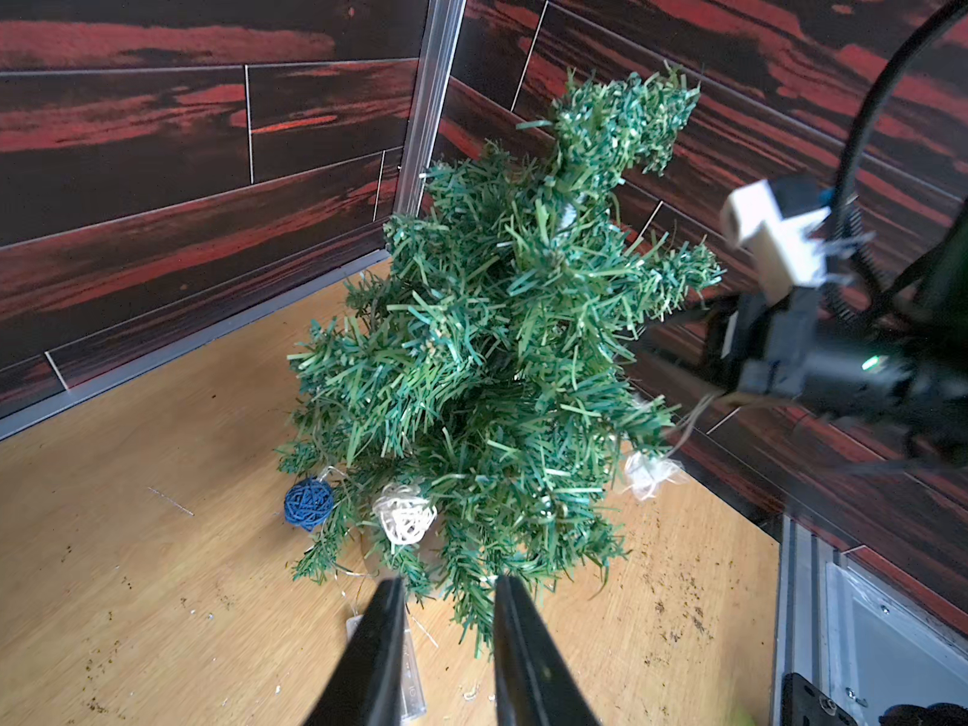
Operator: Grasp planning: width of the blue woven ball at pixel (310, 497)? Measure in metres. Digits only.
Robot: 0.030
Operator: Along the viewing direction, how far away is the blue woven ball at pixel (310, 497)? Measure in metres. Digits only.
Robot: 0.257
